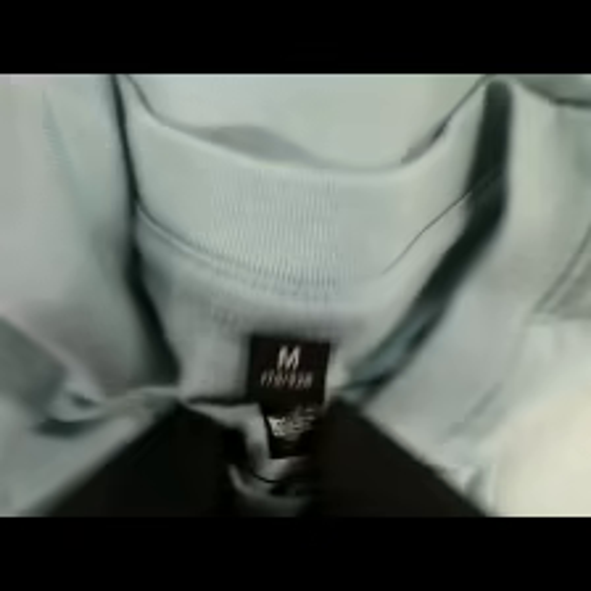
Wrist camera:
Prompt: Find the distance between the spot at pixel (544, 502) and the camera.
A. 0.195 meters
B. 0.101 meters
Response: A.

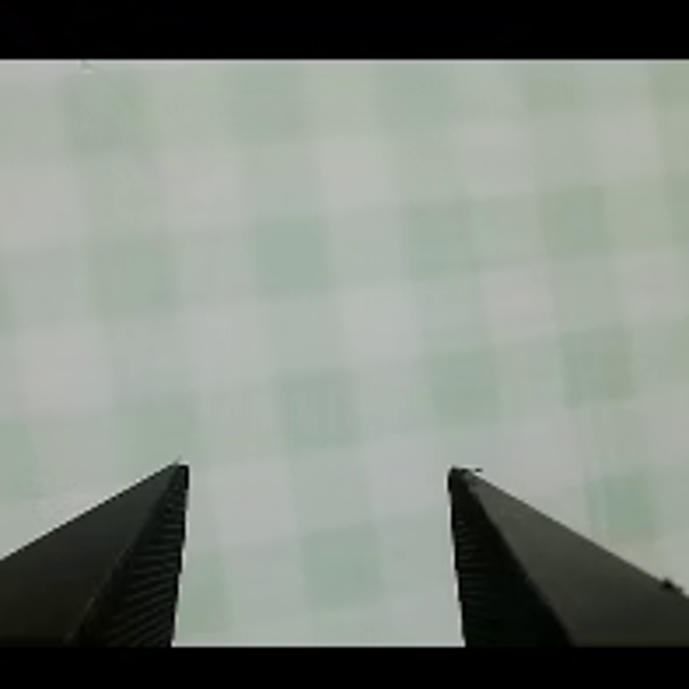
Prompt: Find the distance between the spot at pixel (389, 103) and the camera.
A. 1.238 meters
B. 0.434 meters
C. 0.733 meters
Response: B.

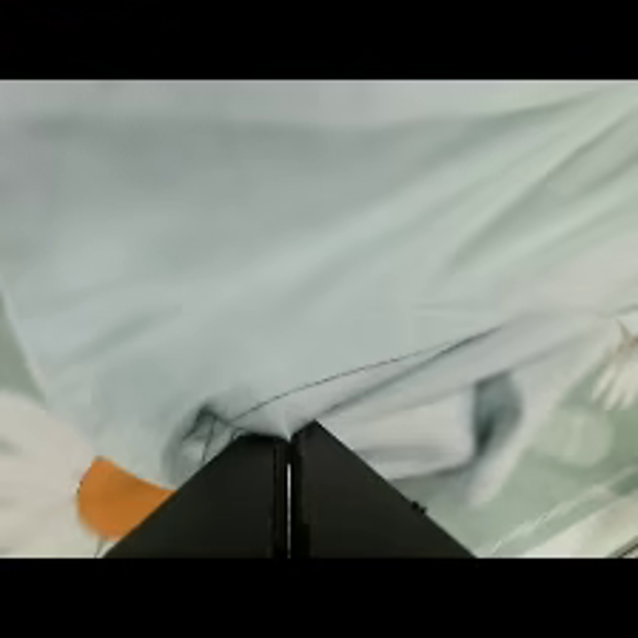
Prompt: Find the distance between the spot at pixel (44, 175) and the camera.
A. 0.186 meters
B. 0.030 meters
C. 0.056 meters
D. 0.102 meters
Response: A.

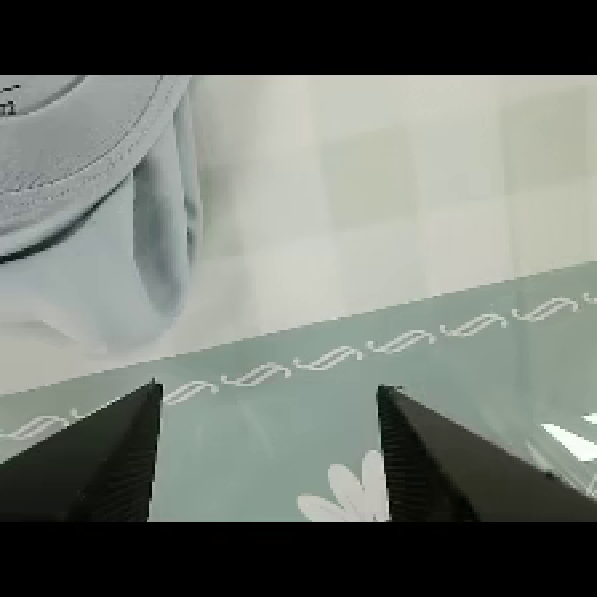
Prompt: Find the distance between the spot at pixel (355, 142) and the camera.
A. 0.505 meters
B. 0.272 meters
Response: B.

